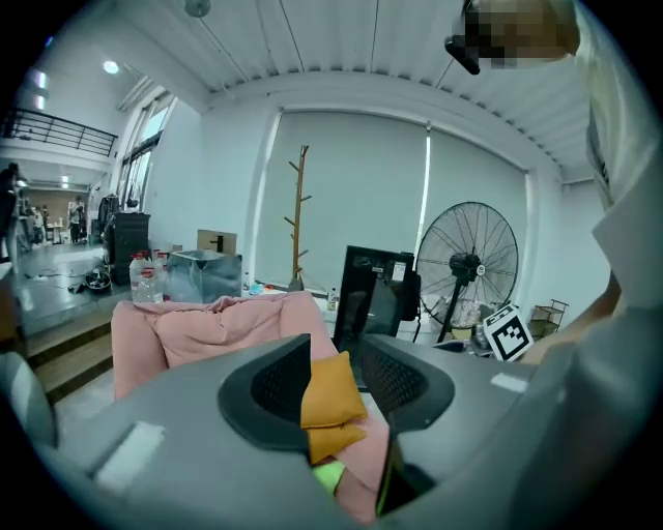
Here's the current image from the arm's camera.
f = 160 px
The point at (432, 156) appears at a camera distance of 137 centimeters.
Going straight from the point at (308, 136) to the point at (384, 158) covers 87 centimeters.
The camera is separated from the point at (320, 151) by 145 centimeters.
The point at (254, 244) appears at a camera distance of 159 centimeters.
